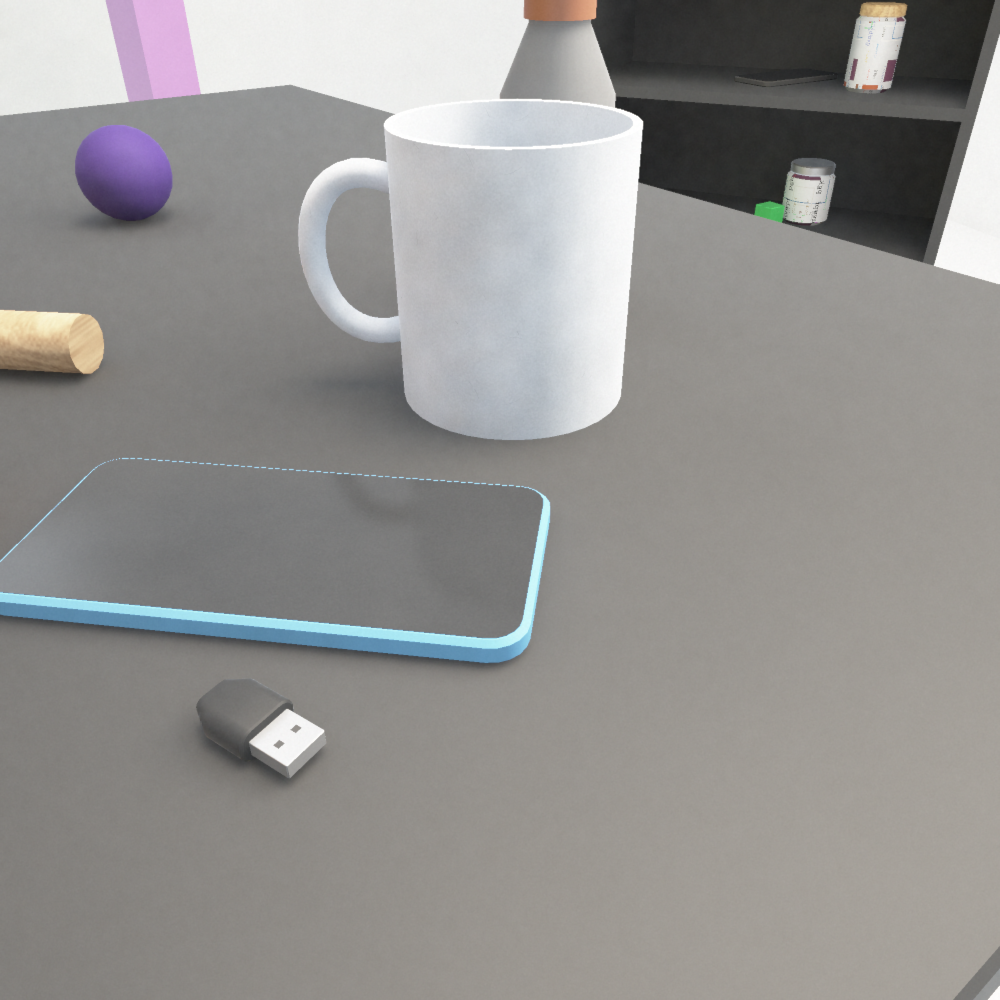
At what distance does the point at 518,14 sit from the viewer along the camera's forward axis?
9.452 ft

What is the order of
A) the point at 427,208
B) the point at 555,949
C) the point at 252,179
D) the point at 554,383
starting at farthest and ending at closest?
1. the point at 252,179
2. the point at 554,383
3. the point at 427,208
4. the point at 555,949

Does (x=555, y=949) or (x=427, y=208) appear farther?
(x=427, y=208)

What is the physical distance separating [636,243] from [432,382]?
9.65 inches

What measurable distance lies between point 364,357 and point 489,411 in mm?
92

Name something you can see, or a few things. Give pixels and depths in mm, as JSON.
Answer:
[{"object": "phone", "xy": [289, 558], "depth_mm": 243}, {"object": "ball", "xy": [123, 172], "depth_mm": 514}]

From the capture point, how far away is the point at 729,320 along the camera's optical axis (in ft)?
1.335

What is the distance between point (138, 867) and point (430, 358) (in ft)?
0.628

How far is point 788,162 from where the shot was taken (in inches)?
60.51

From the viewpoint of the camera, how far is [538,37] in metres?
0.348

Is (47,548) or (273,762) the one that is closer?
(273,762)

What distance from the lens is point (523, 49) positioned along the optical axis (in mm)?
354

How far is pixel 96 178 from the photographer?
20.23 inches

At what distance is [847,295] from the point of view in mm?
433

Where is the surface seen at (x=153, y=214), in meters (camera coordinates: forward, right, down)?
(0.549, -0.224, -0.184)

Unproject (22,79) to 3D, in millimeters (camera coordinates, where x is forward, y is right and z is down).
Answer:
(2552, -1433, -1262)

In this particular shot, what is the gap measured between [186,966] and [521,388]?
0.203 metres

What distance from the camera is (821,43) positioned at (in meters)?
1.422
